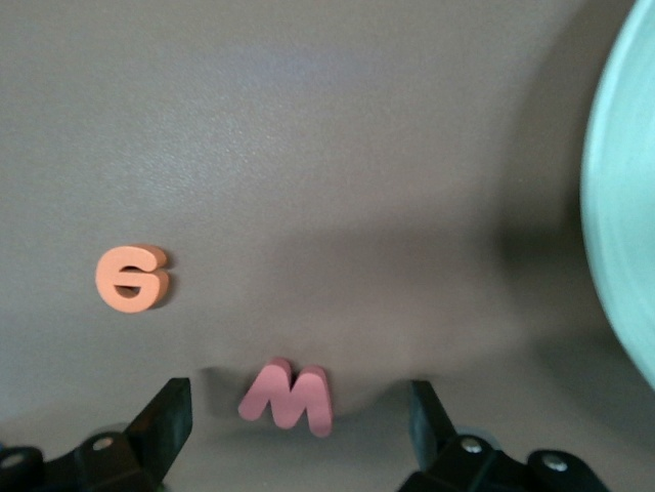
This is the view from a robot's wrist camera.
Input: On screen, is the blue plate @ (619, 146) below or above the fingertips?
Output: The blue plate @ (619, 146) appears above the fingertips in the 2D image.
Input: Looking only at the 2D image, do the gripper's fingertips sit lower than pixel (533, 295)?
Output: Yes.
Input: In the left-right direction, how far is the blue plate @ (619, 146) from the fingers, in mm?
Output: Roughly 100 mm right.
